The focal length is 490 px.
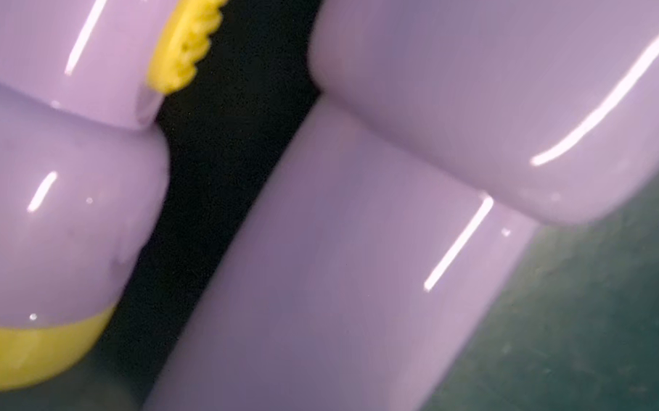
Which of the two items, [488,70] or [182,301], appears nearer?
[488,70]

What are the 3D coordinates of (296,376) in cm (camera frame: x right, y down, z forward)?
(-0.6, 2.2, 7.3)

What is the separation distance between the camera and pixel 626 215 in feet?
0.389

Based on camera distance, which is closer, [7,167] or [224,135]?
[7,167]

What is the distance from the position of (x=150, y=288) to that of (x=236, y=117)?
0.040 m

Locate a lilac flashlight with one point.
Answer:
[394, 215]

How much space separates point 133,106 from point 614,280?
0.110 metres

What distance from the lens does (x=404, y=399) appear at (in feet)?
0.247

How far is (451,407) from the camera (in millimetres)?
130

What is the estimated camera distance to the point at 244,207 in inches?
3.90

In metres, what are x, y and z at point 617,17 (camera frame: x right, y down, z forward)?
(0.029, -0.019, 0.058)

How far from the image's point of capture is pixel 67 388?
10.7 cm

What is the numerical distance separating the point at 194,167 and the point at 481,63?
56 mm

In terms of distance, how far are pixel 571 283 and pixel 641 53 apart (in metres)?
0.073

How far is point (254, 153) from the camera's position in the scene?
0.312 feet

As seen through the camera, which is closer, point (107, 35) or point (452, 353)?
point (107, 35)

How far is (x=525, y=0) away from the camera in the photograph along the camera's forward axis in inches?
2.25

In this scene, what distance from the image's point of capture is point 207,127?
0.091 metres
